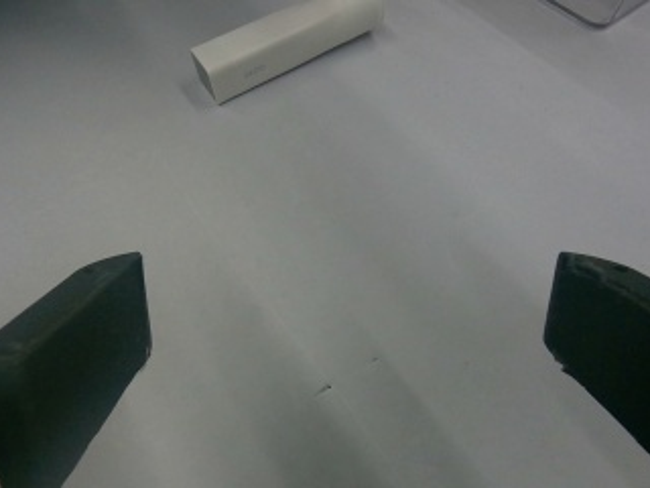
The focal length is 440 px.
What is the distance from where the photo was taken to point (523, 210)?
173mm

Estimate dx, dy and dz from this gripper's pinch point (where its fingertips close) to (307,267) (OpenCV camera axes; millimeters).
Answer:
(-11, 2, 48)

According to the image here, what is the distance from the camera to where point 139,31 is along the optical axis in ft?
0.727

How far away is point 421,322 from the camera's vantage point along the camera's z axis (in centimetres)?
15.1

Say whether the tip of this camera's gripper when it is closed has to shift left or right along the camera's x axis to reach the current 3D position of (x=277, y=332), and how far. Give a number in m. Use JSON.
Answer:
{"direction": "left", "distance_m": 0.021}

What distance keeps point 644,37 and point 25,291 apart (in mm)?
297

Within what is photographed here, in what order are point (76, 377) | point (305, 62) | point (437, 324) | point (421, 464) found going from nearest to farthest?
1. point (76, 377)
2. point (421, 464)
3. point (437, 324)
4. point (305, 62)

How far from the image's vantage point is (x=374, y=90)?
0.202 metres

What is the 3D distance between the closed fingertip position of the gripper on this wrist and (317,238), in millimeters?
54

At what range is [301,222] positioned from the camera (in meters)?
0.169

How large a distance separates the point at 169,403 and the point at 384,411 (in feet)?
0.221

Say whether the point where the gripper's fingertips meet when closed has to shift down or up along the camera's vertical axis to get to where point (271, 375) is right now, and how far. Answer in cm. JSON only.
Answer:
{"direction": "down", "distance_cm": 3.6}

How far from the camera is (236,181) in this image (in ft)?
0.583

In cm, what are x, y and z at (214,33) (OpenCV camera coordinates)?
(-5.6, -10.7, 22.1)

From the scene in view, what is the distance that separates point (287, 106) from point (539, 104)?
0.369ft

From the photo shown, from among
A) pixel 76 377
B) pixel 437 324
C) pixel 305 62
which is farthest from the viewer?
pixel 305 62

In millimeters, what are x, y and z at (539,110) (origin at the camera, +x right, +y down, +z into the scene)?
(94, -59, 198)

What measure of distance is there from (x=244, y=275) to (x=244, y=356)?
1.16 inches

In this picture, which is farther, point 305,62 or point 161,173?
point 305,62

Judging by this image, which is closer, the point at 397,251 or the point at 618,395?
the point at 618,395

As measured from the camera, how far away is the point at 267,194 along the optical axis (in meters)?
0.175

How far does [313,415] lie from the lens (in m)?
0.137

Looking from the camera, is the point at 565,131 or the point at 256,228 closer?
the point at 256,228

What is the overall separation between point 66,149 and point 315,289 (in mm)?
125

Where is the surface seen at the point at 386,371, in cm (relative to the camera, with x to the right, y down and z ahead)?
(2.0, 4.1, 14.3)

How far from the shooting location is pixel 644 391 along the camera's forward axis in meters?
0.070

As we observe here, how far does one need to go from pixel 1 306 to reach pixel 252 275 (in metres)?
0.090
